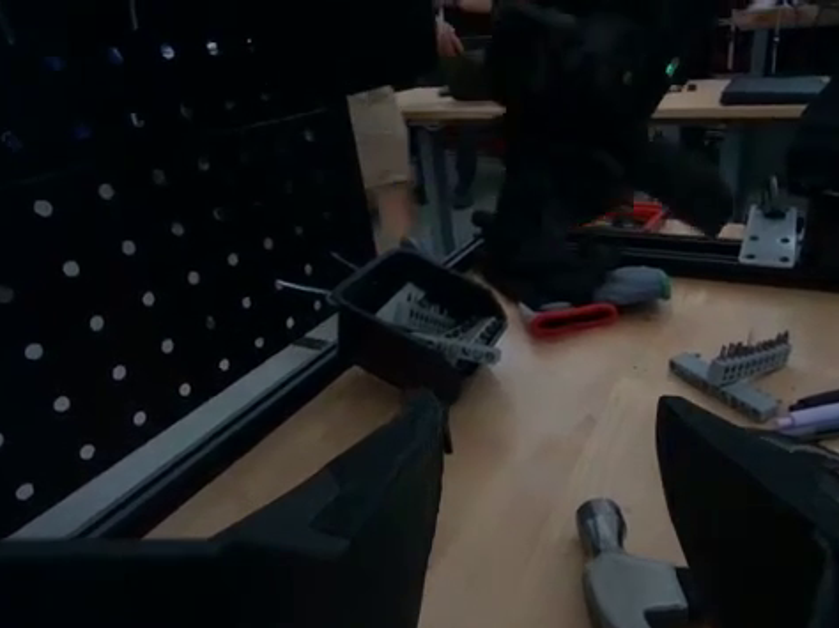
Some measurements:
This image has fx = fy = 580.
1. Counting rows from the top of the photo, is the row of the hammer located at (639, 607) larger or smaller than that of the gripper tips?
larger
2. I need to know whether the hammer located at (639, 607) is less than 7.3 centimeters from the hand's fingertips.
nope
